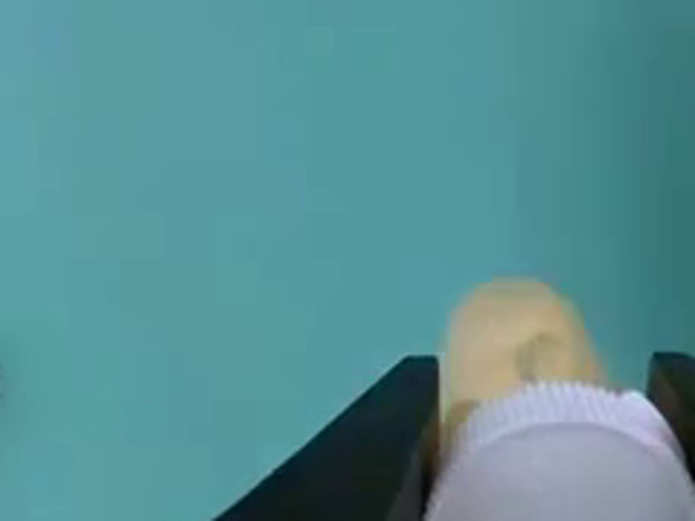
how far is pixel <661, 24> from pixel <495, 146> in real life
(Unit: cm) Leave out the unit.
8
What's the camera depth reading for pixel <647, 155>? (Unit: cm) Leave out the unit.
35
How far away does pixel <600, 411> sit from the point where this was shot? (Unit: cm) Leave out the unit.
8
